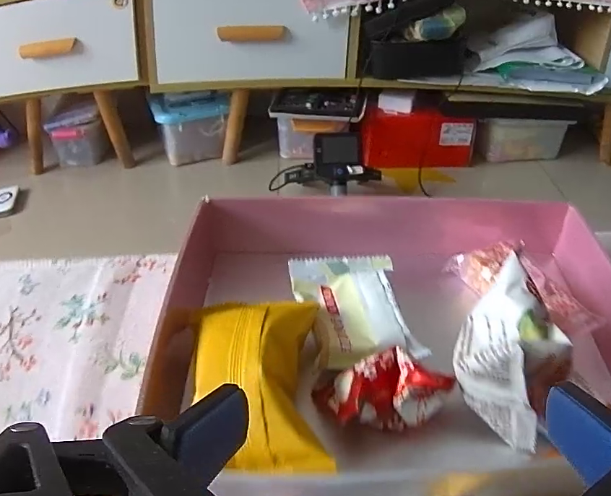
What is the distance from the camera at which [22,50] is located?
0.859 m

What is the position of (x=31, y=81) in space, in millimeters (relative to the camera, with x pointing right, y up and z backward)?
(-538, 315, -908)

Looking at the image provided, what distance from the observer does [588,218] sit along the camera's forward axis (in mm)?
960

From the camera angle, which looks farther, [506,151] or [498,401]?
[506,151]

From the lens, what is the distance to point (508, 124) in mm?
1055

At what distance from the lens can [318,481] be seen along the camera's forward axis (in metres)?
0.183

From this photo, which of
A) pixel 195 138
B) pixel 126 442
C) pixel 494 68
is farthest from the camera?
pixel 195 138

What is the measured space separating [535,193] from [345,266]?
845mm

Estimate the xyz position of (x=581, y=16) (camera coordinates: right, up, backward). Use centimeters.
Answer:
(56.7, 50.4, -96.2)

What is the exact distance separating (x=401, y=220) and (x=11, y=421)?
0.867 feet

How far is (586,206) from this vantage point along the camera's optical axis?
991 mm

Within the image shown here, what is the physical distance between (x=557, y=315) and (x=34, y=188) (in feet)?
3.452

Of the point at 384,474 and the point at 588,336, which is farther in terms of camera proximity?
the point at 588,336

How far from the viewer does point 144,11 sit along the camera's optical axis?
861mm

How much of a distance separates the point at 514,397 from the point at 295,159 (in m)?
0.928

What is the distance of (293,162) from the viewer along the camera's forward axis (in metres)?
1.092

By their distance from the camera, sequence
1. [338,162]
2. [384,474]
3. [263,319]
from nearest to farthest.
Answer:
[384,474] < [263,319] < [338,162]

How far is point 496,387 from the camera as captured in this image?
0.696 ft

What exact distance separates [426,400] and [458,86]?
0.873 meters

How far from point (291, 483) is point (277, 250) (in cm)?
18.9

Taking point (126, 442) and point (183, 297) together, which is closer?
point (126, 442)

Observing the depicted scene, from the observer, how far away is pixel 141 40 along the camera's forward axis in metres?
0.896

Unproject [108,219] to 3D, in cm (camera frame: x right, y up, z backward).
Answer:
(-36.7, 5.2, -95.4)
